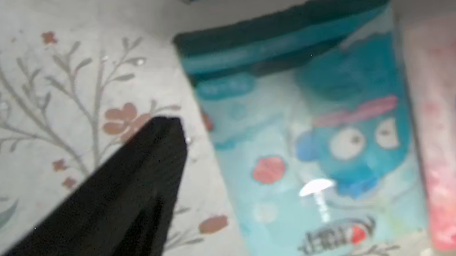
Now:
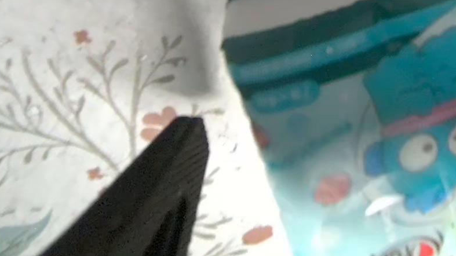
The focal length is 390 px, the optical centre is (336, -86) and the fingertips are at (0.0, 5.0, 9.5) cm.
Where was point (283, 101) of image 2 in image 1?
[223, 90]
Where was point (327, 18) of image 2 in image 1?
[265, 20]
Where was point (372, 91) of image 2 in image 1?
[302, 85]
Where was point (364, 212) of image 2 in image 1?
[298, 192]
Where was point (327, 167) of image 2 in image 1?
[263, 150]
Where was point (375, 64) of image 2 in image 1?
[306, 62]
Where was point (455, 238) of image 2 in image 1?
[386, 223]
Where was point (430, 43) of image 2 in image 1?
[355, 47]
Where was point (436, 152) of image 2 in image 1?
[363, 144]
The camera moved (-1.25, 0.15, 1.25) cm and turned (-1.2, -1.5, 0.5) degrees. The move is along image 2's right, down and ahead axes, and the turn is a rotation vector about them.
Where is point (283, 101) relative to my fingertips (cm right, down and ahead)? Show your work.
In image 1: (223, 90)
Lens distortion: small
With the camera's turn undone = (223, 90) rotated by (1.2, 1.5, -0.5) degrees = (236, 80)
Parallax in x = 236 - 283 = -47 px
Pixels from centre = 236 - 336 = -100 px
Depth = (focal length * move right - pixels from centre * move ahead) / parallax = (390 * (-1.25) - (-100) * 1.25) / (-47) = (-487.5 - (-125)) / (-47) = -362.5 / (-47) = 7.7 cm
Right of the camera: about -1.1 cm
Down from the camera: about 3.5 cm
From the fingertips = (right, down, depth) - fingertips = (-1.1, 3.5, 7.7) - (0.0, 5.0, 9.5) = (-1.1, -1.5, -1.8) cm
If I closed now, would that point be between the fingertips? no
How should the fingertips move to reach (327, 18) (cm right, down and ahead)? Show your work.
In image 1: (265, 20)
Lens distortion: small
With the camera's turn undone = (265, 20) rotated by (1.2, 1.5, -0.5) degrees = (277, 11)
Parallax in x = 277 - 327 = -50 px
Pixels from centre = 277 - 336 = -59 px
Depth = (focal length * move right - pixels from centre * move ahead) / parallax = (390 * (-1.25) - (-59) * 1.25) / (-50) = (-487.5 - (-73.75)) / (-50) = -413.75 / (-50) = 8.3 cm
Right of the camera = (x - centre x) * depth / focal length = (327 - 336) * 8.3 / 390 = -0.2 cm
Down from the camera = (y - centre y) * depth / focal length = (18 - (-86)) * 8.3 / 390 = 2.2 cm
From the fingertips = (right, down, depth) - fingertips = (-0.2, 2.2, 8.3) - (0.0, 5.0, 9.5) = (-0.2, -2.8, -1.2) cm
If I closed now, would that point be between the fingertips? no
